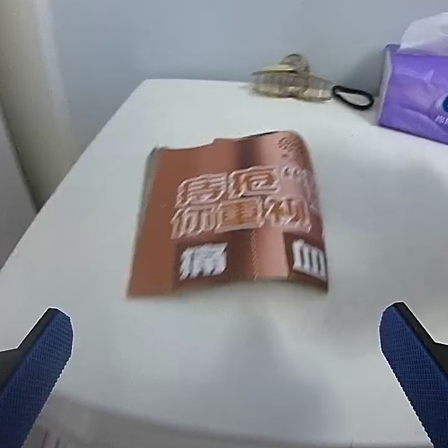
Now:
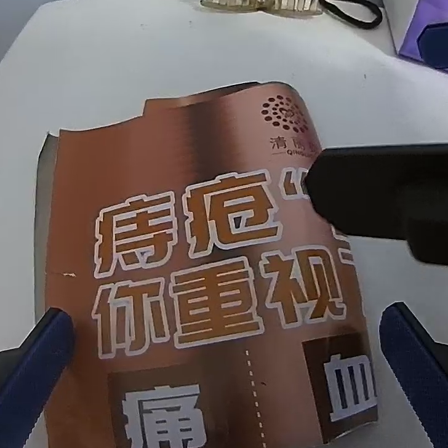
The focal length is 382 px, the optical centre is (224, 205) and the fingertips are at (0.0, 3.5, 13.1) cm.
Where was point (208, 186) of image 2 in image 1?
[243, 172]
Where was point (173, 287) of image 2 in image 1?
[218, 209]
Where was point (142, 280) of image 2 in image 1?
[203, 206]
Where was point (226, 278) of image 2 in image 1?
[246, 205]
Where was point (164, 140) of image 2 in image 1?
[222, 154]
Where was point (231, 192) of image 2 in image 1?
[255, 174]
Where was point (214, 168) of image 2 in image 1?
[248, 165]
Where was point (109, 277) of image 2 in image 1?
[184, 206]
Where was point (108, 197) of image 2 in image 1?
[188, 175]
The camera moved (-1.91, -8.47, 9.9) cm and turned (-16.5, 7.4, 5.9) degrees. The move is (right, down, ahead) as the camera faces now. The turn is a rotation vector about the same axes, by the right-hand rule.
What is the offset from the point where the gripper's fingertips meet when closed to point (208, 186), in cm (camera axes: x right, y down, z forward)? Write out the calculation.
In image 1: (243, 172)
Lens distortion: small
Without the rotation = (243, 172) rotated by (16.5, -7.4, -5.9) degrees = (183, 55)
Shift in y = 55 - 186 = -131 px
Pixels from centre = 55 - 205 = -150 px
Depth = (focal length × move down - pixels from centre × move ahead) / shift = (382 × (-8.47) - (-150) × 9.9) / (-131) = (-3235.54 - (-1485)) / (-131) = -1750.54 / (-131) = 13.4 cm
Right of the camera = (x - centre x) × depth / focal length = (208 - 224) × 13.4 / 382 = -0.6 cm
Down from the camera = (y - centre y) × depth / focal length = (186 - 205) × 13.4 / 382 = -0.7 cm
From the fingertips = (right, down, depth) - fingertips = (-0.6, -0.7, 13.4) - (0.0, 3.5, 13.1) = (-0.6, -4.2, 0.3) cm
Would closing now pinch that exact spot? no
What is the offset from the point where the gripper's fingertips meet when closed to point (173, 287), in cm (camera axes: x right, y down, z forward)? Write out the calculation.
In image 1: (218, 209)
Lens distortion: small
Without the rotation = (218, 209) rotated by (16.5, -7.4, -5.9) degrees = (161, 99)
Shift in y = 99 - 287 = -188 px
Pixels from centre = 99 - 205 = -106 px
Depth = (focal length × move down - pixels from centre × move ahead) / shift = (382 × (-8.47) - (-106) × 9.9) / (-188) = (-3235.54 - (-1049.4)) / (-188) = -2186.14 / (-188) = 11.6 cm
Right of the camera = (x - centre x) × depth / focal length = (173 - 224) × 11.6 / 382 = -1.5 cm
Down from the camera = (y - centre y) × depth / focal length = (287 - 205) × 11.6 / 382 = 2.5 cm
From the fingertips = (right, down, depth) - fingertips = (-1.5, 2.5, 11.6) - (0.0, 3.5, 13.1) = (-1.5, -1.0, -1.5) cm
Would closing now pinch that exact spot? maybe
